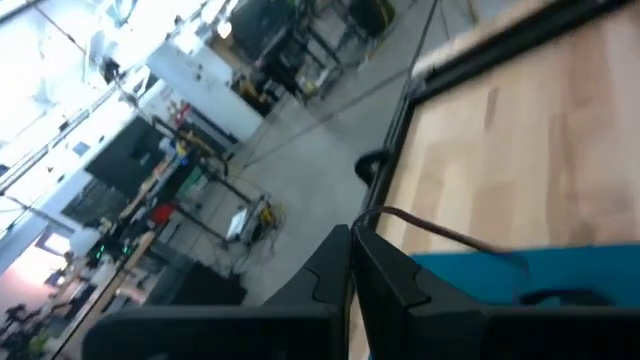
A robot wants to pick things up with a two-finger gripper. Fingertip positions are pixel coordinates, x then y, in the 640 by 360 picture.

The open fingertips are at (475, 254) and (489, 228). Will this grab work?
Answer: No

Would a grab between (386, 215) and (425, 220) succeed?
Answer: Yes

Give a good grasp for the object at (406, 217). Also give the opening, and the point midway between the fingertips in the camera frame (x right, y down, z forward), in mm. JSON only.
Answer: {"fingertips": [[426, 240], [439, 217]], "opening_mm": 31, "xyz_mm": [124, 51, 364]}

